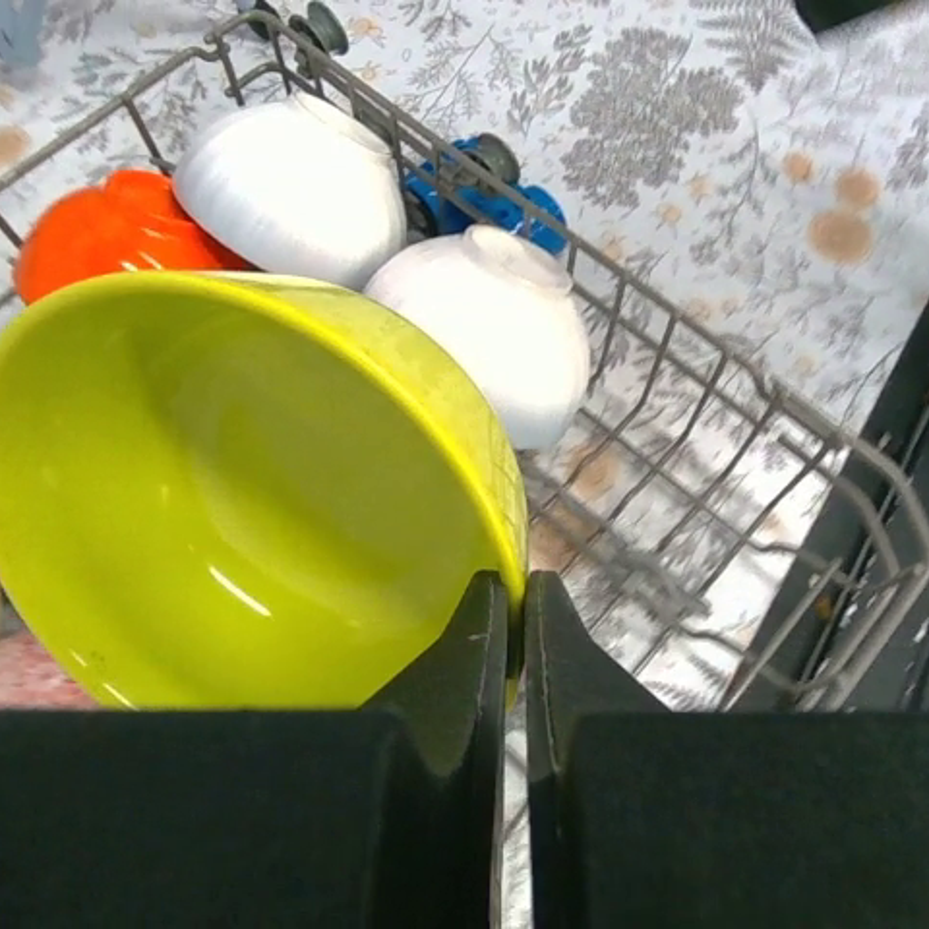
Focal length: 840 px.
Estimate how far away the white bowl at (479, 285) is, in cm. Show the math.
True size: about 9.9 cm
Edge pixels: (426, 243), (581, 400)
Size in the image = sqrt((581 - 426)^2 + (400 - 243)^2) = 221 px
Depth = focal length * true size / size in the image = 840 * 9.9 / 221 = 37.6 cm
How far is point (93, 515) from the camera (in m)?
0.18
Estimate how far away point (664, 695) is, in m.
0.40
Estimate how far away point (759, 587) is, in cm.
42.6
